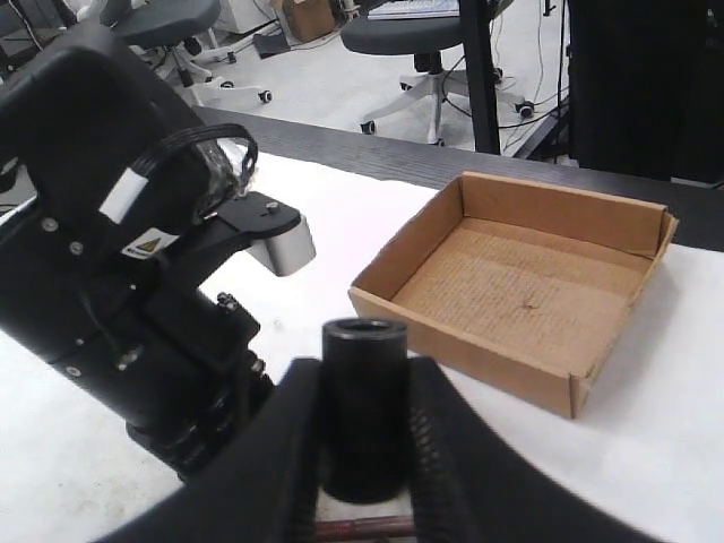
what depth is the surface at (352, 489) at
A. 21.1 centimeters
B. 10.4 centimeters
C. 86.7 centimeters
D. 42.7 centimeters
B.
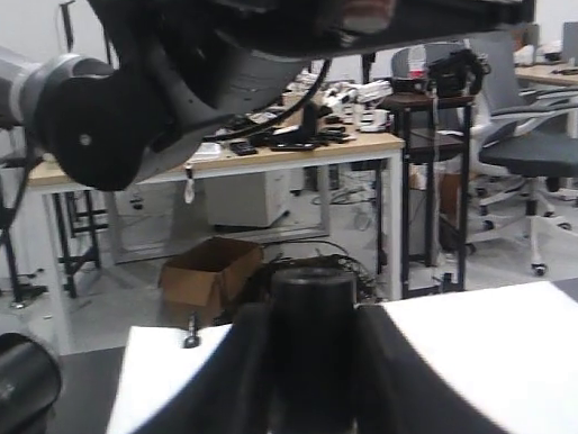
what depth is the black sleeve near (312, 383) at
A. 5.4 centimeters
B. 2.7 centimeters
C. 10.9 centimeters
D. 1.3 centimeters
C.
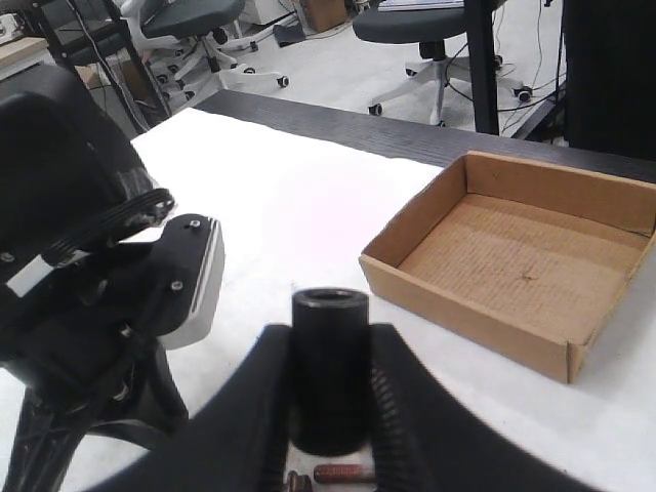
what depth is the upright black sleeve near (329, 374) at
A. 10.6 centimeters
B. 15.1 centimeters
A.
